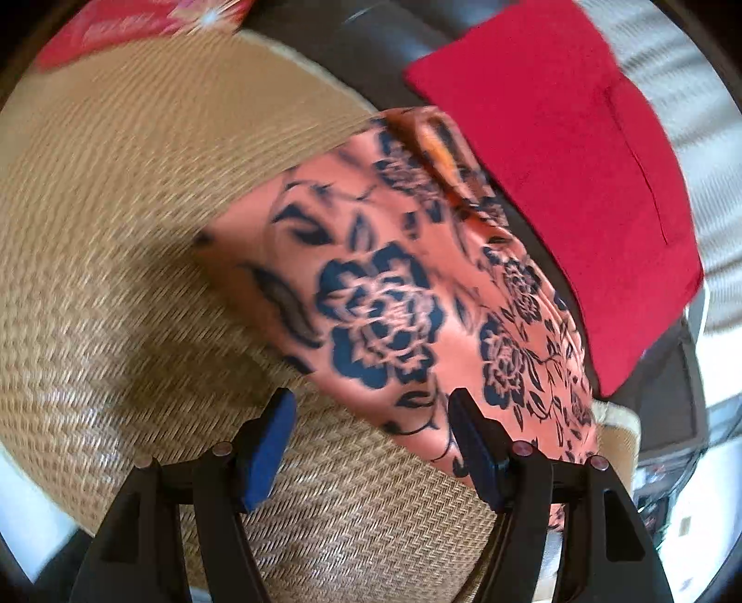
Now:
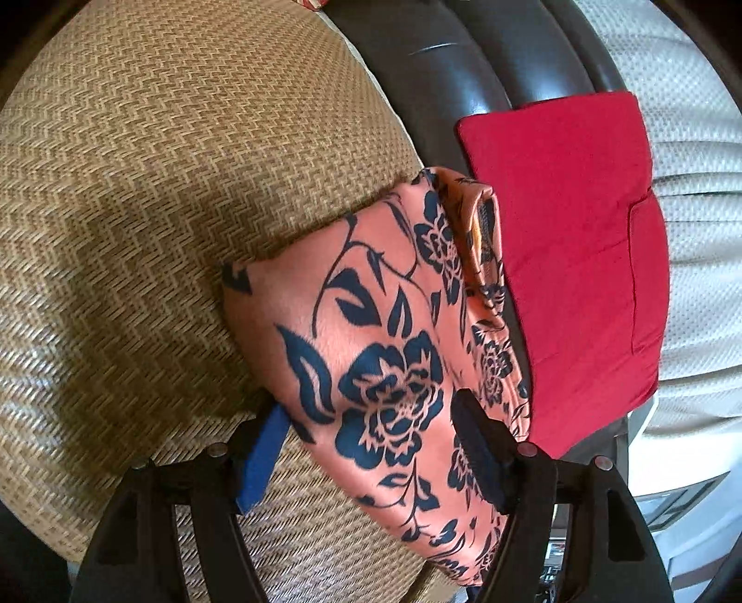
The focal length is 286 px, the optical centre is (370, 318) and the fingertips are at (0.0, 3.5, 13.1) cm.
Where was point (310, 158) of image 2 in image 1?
[257, 144]
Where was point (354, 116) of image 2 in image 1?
[297, 100]
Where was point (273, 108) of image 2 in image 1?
[216, 120]
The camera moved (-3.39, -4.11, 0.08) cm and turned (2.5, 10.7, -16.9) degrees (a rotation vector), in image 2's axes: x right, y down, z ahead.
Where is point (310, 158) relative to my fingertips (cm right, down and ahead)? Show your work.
In image 1: (257, 144)
Lens distortion: too large to triangulate
Estimated depth ≈ 16.3 cm
Right of the camera ≈ -3.9 cm
Down from the camera ≈ -10.5 cm
Offset = (right, down, depth) − fingertips = (-3.9, -10.5, 16.3) − (0.0, 3.5, 13.1) = (-3.9, -14.0, 3.2) cm
Would closing now pinch that exact spot? no
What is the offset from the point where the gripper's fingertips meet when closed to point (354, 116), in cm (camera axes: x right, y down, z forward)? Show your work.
In image 1: (297, 100)
Lens distortion: large, but it mostly cancels out here
With the camera's turn undone = (297, 100) rotated by (-2.5, -10.7, 16.9) degrees = (309, 90)
Shift in x = 309 − 354 = -45 px
Pixels from centre = 309 − 370 = -61 px
Depth = (focal length × move right − pixels from centre × move ahead) / shift = (286 × (-3.39) − (-61) × 0.08) / (-45) = (-969.54 − (-4.88)) / (-45) = -964.66 / (-45) = 21.4 cm
Right of the camera ≈ -1.4 cm
Down from the camera ≈ -18.6 cm
Offset = (right, down, depth) − fingertips = (-1.4, -18.6, 21.4) − (0.0, 3.5, 13.1) = (-1.4, -22.1, 8.3) cm
Would closing now pinch that exact spot? no
